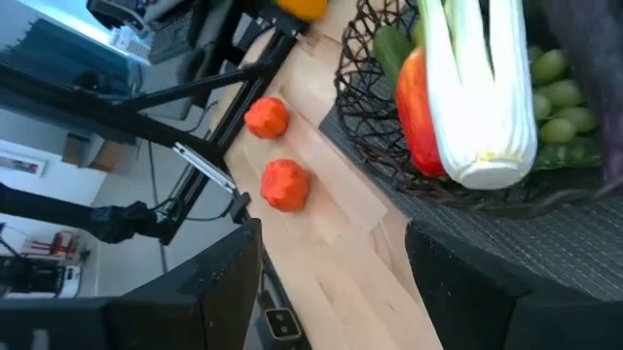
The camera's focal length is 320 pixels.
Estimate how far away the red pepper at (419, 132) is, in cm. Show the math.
Actual span ≈ 10.3 cm
Endpoints: (406, 59), (428, 176)
Span in pixels = √((428 - 406)² + (176 - 59)²) = 119 px
Depth = focal length · actual span / span in pixels = 320 · 10.3 / 119 = 27.7 cm
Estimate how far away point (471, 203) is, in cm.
20.6
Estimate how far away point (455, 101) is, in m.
0.204
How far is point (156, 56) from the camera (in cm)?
111.6
